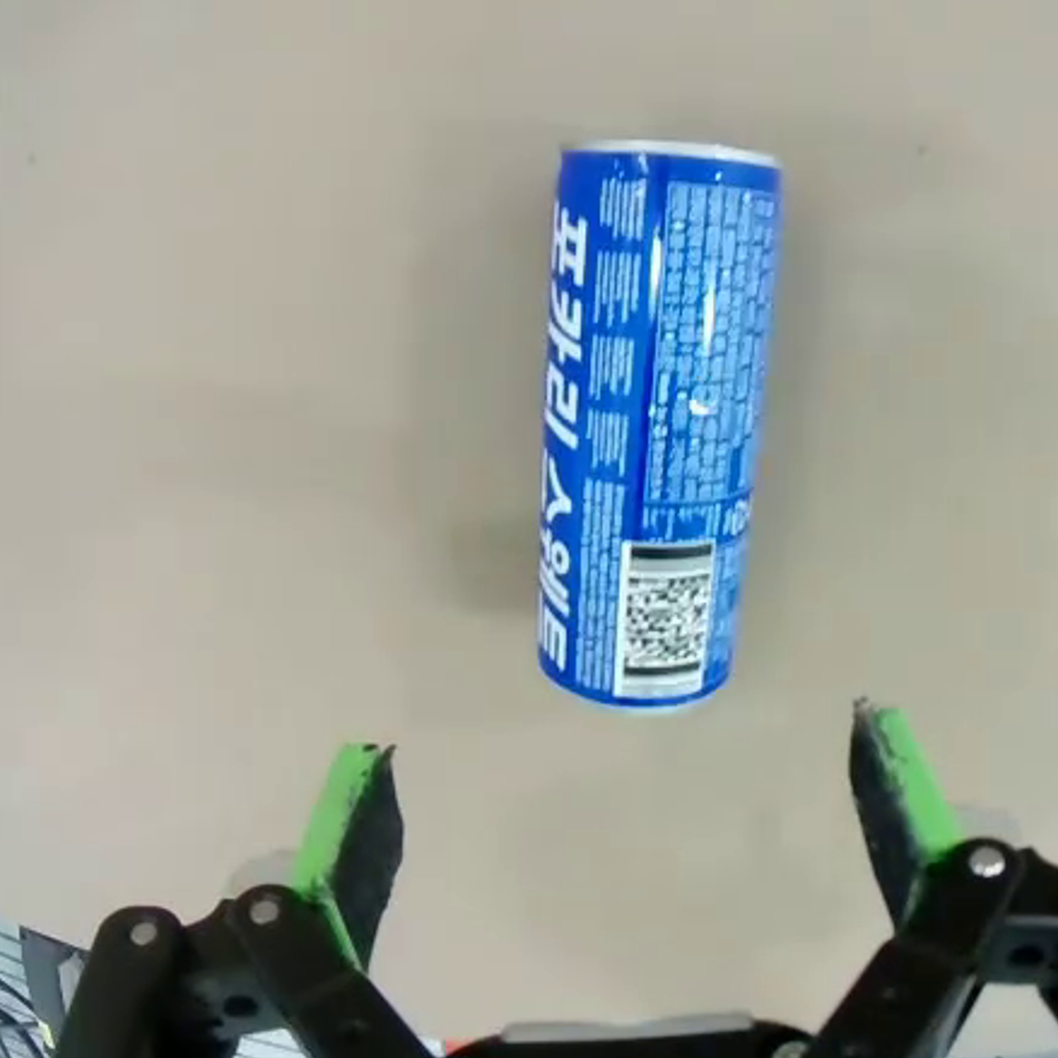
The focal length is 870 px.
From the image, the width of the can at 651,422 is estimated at 5cm.
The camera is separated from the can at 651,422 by 19cm.
